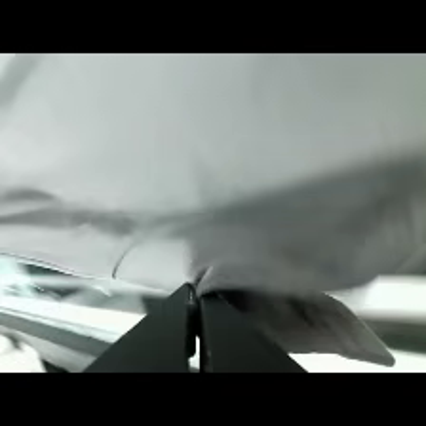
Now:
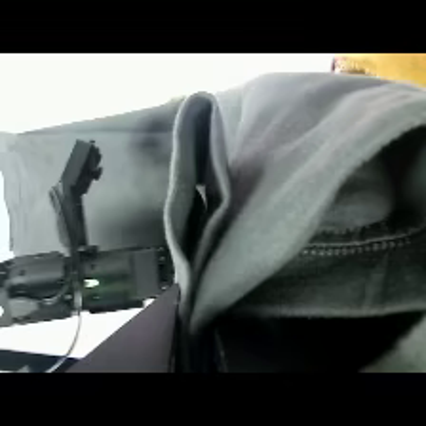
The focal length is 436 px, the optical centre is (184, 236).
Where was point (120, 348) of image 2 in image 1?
on the gripper
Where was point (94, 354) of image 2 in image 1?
on the gripper
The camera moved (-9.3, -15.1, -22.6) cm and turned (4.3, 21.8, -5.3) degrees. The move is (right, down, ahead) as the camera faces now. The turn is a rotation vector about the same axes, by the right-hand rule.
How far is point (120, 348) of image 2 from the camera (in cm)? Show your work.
Match in image 1: it moves with the camera, so can't triangulate
Depth by eye ≈ 13.2 cm
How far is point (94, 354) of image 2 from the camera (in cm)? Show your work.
Match in image 1: it moves with the camera, so can't triangulate
Depth by eye ≈ 12.8 cm
